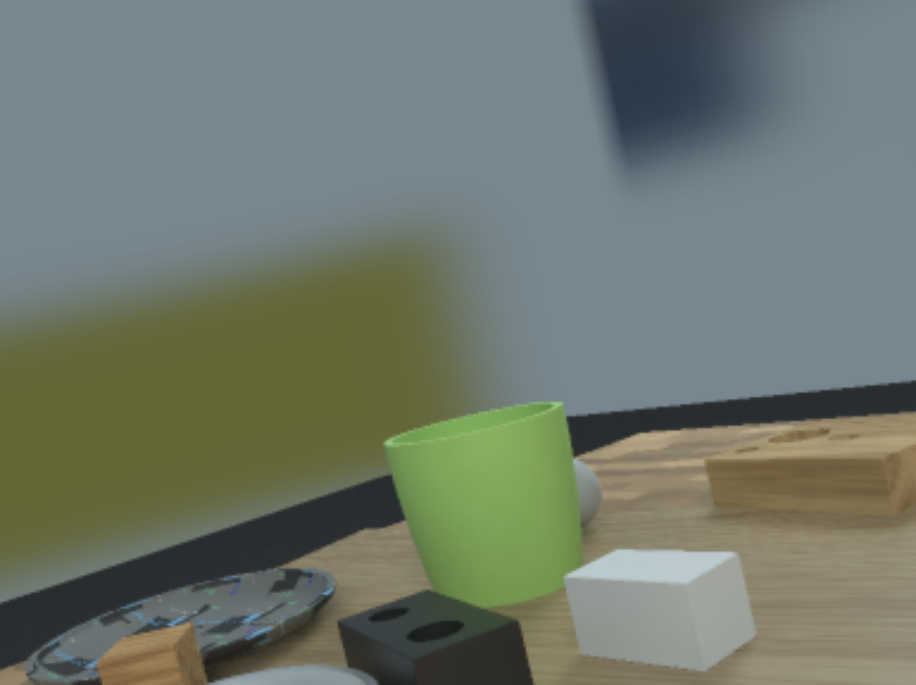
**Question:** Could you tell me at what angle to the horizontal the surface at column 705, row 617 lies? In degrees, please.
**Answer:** 89°

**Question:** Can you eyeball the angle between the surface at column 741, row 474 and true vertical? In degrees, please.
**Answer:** 0°

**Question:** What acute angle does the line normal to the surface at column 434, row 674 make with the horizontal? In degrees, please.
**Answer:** 0°

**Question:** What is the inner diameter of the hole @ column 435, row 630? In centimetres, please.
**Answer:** 2.2 centimeters

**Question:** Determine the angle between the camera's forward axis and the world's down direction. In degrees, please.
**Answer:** 89°

